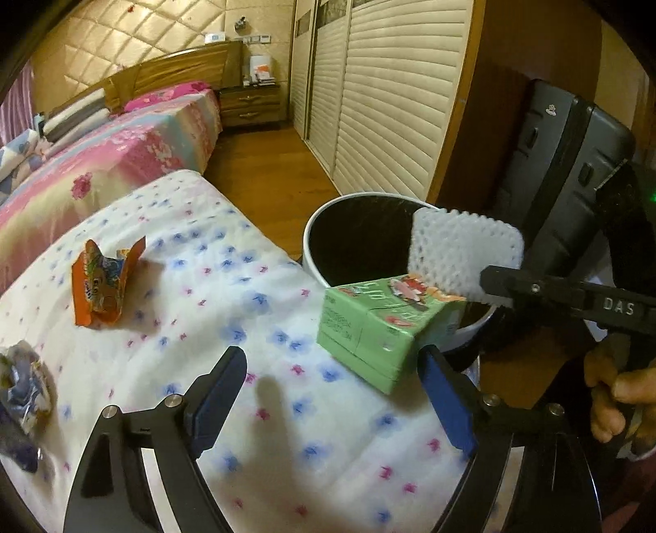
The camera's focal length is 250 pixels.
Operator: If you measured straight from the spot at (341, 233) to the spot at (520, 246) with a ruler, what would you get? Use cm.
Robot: ~19.3 cm
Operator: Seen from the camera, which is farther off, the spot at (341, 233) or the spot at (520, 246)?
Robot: the spot at (341, 233)
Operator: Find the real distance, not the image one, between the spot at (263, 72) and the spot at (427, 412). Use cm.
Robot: ~245.0 cm
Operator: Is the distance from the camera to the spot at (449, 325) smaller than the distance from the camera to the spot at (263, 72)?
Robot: yes
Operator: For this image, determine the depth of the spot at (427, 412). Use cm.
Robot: ~11.8 cm
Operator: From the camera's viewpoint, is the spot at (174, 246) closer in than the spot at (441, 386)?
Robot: no
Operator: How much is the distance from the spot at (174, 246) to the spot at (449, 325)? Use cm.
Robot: ~21.2 cm
